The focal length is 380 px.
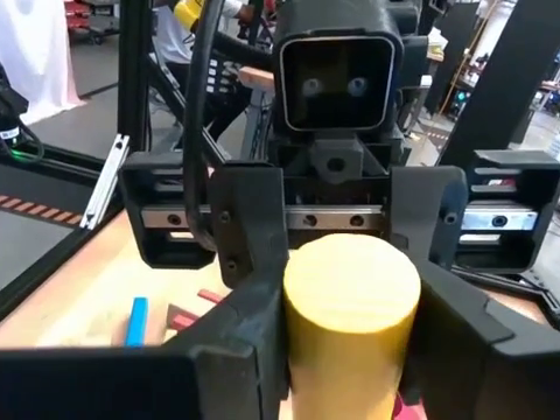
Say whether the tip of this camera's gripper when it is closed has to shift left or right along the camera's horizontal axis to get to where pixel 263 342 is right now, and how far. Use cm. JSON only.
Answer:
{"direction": "left", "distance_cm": 1.9}

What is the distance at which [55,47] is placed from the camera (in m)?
2.836

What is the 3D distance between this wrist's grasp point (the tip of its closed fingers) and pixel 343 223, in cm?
5.8

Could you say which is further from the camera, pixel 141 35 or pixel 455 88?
pixel 455 88

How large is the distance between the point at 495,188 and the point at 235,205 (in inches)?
4.56

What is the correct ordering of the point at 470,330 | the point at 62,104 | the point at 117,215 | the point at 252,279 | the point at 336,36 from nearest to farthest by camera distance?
the point at 470,330 → the point at 252,279 → the point at 336,36 → the point at 117,215 → the point at 62,104

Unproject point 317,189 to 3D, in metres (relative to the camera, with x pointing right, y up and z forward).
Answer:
(0.017, 0.009, 0.167)

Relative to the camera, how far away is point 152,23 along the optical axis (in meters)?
0.535

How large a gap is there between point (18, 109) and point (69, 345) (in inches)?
17.61

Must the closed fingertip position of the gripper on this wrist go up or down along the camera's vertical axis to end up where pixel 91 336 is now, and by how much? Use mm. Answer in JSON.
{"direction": "down", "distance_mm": 115}

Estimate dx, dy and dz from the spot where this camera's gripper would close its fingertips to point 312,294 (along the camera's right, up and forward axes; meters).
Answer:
(-0.009, 0.001, -0.029)

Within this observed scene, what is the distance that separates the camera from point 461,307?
0.069 m

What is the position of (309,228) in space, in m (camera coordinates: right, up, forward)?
(0.013, -0.008, 0.167)

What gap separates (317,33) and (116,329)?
39.2 cm

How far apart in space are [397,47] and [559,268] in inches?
131.20

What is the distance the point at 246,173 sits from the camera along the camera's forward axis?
5.75 inches

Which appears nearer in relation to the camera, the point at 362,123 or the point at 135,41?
the point at 362,123

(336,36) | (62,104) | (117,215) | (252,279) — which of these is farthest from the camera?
(62,104)

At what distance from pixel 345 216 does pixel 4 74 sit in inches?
27.35

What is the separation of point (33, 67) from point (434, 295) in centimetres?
327.7

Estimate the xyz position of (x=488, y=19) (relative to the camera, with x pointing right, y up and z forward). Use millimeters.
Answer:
(2150, 1969, 3778)

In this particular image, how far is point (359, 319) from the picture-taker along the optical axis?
7.5 centimetres

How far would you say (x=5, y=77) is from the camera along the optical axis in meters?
0.625

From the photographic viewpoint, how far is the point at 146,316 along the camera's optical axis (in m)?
0.419

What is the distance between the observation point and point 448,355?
0.229ft

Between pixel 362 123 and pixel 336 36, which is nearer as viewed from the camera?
pixel 336 36

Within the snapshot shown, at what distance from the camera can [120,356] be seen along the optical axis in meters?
0.036
